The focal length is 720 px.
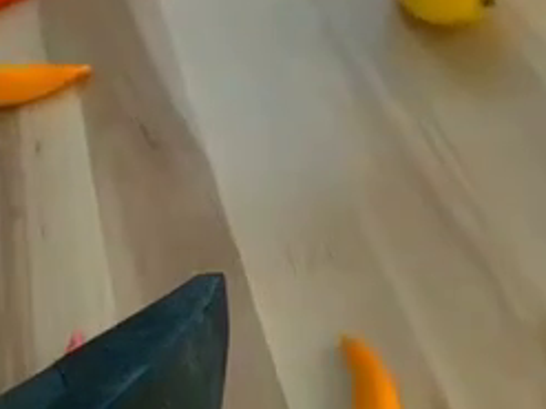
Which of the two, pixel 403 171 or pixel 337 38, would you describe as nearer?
pixel 403 171

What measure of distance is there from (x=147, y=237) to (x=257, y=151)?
52 millimetres

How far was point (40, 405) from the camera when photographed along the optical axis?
0.222 feet

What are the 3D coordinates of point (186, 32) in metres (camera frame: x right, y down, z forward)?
(-0.038, -0.078, 0.327)

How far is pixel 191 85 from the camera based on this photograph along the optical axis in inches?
12.03

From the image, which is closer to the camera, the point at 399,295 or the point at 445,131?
the point at 399,295

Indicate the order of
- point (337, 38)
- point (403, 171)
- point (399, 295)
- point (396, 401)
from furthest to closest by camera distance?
point (337, 38) → point (403, 171) → point (399, 295) → point (396, 401)

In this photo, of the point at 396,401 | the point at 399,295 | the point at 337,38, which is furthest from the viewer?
the point at 337,38

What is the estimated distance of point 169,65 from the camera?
0.32 meters

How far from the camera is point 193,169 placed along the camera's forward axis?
27.8 cm

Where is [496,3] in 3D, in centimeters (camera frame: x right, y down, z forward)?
(9.9, -8.9, 30.6)

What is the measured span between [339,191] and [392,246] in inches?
1.22

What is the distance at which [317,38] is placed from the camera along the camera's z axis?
311mm

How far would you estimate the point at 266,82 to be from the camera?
0.30 metres

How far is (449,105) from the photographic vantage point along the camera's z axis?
27.5 cm

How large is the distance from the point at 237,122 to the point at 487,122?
9.8 centimetres

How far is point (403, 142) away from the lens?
26.8cm

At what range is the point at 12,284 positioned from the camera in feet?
0.85

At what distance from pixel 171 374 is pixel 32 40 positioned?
0.29 meters

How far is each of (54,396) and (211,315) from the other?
28mm

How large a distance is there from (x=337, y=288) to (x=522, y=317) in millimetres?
60

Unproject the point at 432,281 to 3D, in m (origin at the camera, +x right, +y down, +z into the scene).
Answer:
(0.052, 0.025, 0.230)

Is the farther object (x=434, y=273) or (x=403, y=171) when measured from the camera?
(x=403, y=171)
